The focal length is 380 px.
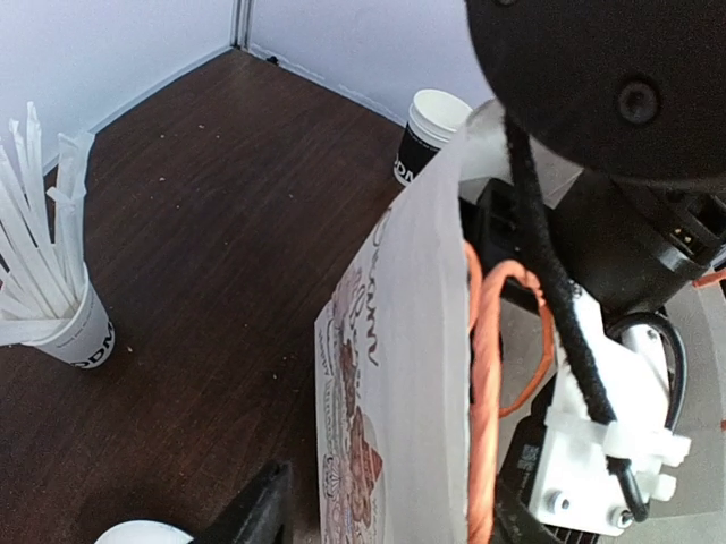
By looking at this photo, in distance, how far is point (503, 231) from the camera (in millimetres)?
129

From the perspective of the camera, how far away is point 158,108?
482mm

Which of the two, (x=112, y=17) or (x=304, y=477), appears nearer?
(x=304, y=477)

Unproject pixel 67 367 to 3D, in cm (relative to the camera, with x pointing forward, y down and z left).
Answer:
(29.2, 8.5, 30.6)

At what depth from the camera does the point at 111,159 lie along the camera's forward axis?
41.8cm

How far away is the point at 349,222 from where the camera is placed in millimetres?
471

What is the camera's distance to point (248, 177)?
463 millimetres

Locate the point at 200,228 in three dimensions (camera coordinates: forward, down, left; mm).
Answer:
(409, -64, 200)

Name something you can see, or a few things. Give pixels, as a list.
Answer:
- bag wall (397, 374)

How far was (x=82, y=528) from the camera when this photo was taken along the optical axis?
22.8 centimetres

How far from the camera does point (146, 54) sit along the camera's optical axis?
1.519 ft

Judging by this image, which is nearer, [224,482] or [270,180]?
[224,482]

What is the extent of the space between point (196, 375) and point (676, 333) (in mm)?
366

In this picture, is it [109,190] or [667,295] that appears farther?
[109,190]

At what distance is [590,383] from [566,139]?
0.065 metres

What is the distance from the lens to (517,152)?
86 millimetres

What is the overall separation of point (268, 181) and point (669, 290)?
0.455 metres

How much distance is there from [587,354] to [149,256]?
16.60 inches
